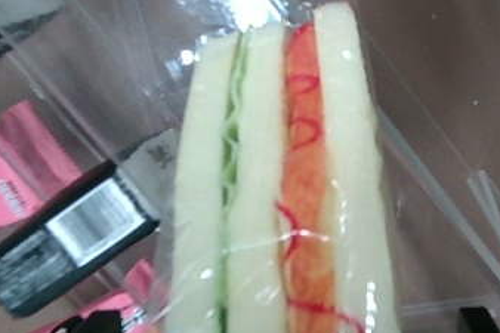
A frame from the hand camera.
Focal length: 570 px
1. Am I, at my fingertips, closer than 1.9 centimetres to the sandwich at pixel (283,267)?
no
